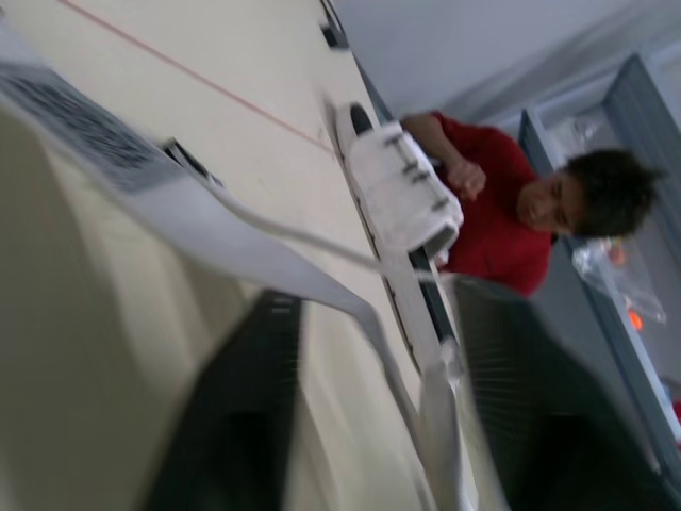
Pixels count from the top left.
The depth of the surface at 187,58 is 16 cm.
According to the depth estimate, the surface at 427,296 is 33 cm from the camera.
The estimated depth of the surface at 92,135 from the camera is 8 cm.
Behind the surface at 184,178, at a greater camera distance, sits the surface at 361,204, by 24 cm.
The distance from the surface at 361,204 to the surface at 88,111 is 26 cm.
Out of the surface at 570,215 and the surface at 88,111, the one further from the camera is the surface at 570,215.
